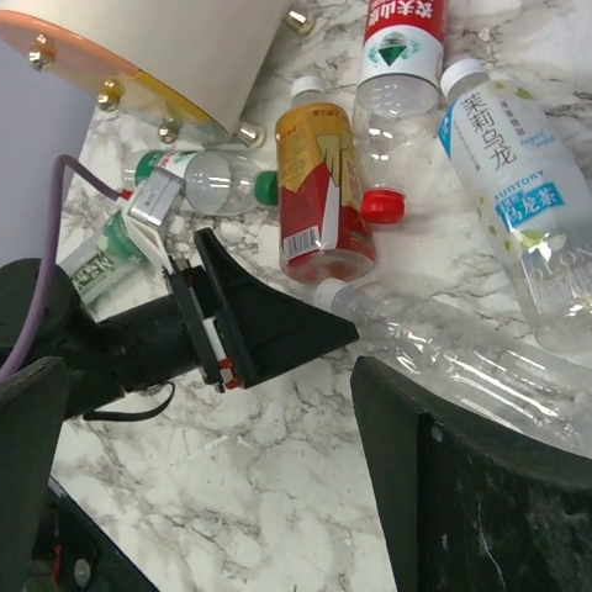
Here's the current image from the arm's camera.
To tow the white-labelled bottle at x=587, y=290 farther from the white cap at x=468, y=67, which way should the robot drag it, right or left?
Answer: Right
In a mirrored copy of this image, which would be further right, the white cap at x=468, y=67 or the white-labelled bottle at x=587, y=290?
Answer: The white cap
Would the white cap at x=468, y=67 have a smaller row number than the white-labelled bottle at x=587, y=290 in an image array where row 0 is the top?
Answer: Yes
